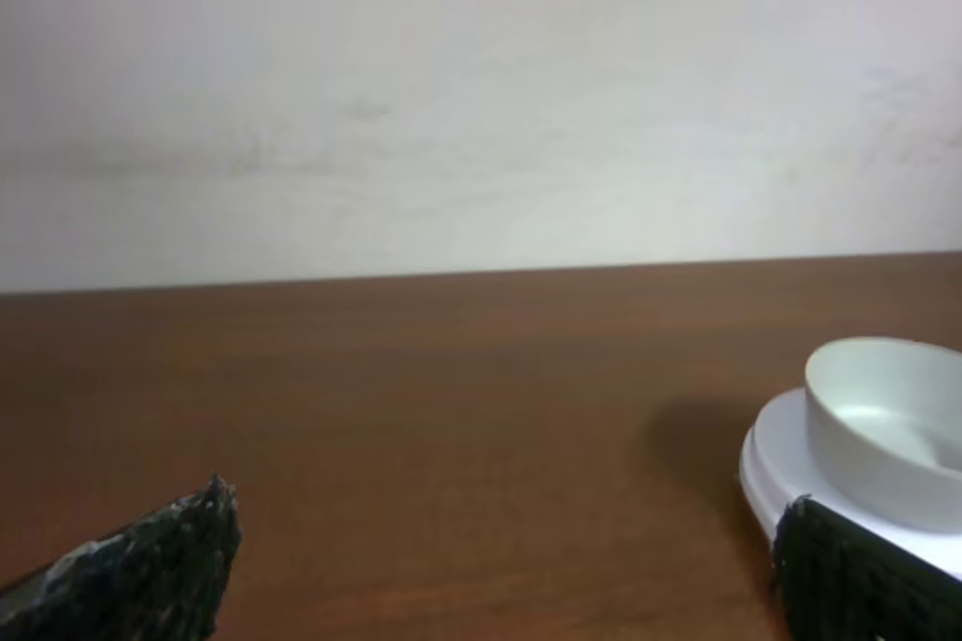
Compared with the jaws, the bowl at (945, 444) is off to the right.
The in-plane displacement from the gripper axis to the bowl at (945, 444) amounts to 9.5 inches to the right and 5.2 inches down.
